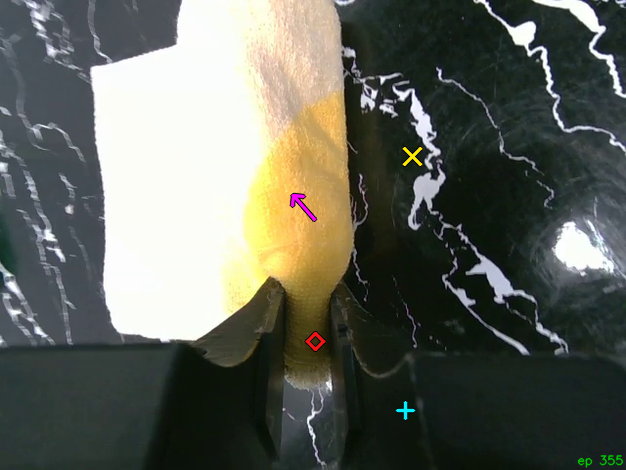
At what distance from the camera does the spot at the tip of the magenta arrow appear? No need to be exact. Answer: 115 mm
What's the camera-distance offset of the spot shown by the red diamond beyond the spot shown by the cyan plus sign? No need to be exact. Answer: 76 mm
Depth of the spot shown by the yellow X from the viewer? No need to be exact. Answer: 140 mm
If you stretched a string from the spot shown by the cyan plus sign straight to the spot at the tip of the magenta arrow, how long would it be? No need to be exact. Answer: 79 mm
